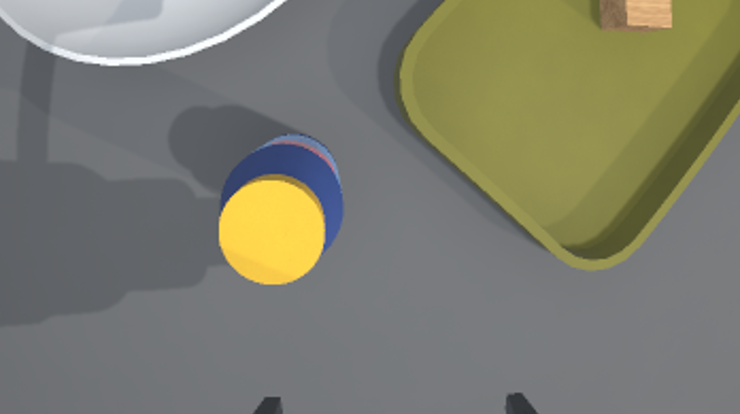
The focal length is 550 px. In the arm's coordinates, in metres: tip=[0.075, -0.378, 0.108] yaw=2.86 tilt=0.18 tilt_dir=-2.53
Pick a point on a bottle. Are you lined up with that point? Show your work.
Bottle: at (281, 211)
Spot straight below the gripper: (359, 261)
Error right in the image: about -0.028 m
Error up in the image: about 0.051 m
Image right, in the arm's axes = (cos(yaw), sin(yaw)) = (cos(2.86), sin(2.86)) = (-0.961, 0.278)
Image up, in the arm's axes = (-sin(yaw), cos(yaw)) = (-0.278, -0.961)
Move = error right * image right + error up * image up = -0.028 * (-0.961, 0.278) + 0.051 * (-0.278, -0.961) = (0.013, -0.057) m
New position = tip + move = (0.075, -0.378) + (0.013, -0.057) = (0.088, -0.435) m
Length of the move = sqrt(0.013^2 + (-0.057)^2) = 0.058 m
Lined up (within 0.02 m)? 0.058 >= 0.02, so no
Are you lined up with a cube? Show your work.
Cube: at (634, 3)
Spot straight below the gripper: (359, 261)
Error right in the image: about 0.135 m
Error up in the image: about 0.133 m
Image right, in the arm's axes = (cos(yaw), sin(yaw)) = (cos(2.86), sin(2.86)) = (-0.961, 0.278)
Image up, in the arm's axes = (-sin(yaw), cos(yaw)) = (-0.278, -0.961)
Move = error right * image right + error up * image up = 0.135 * (-0.961, 0.278) + 0.133 * (-0.278, -0.961) = (-0.167, -0.090) m
New position = tip + move = (0.075, -0.378) + (-0.167, -0.090) = (-0.092, -0.468) m
Length of the move = sqrt((-0.167)^2 + (-0.090)^2) = 0.190 m
Lined up (within 0.02 m)? 0.190 >= 0.02, so no
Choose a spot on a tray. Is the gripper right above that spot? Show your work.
Tray: at (583, 83)
Spot straight below the gripper: (359, 261)
Error right in the image: about 0.119 m
Error up in the image: about 0.092 m
Image right, in the arm's axes = (cos(yaw), sin(yaw)) = (cos(2.86), sin(2.86)) = (-0.961, 0.278)
Image up, in the arm's axes = (-sin(yaw), cos(yaw)) = (-0.278, -0.961)
Move = error right * image right + error up * image up = 0.119 * (-0.961, 0.278) + 0.092 * (-0.278, -0.961) = (-0.140, -0.055) m
New position = tip + move = (0.075, -0.378) + (-0.140, -0.055) = (-0.065, -0.433) m
Length of the move = sqrt((-0.140)^2 + (-0.055)^2) = 0.150 m
Lined up (within 0.02 m)? 0.150 >= 0.02, so no
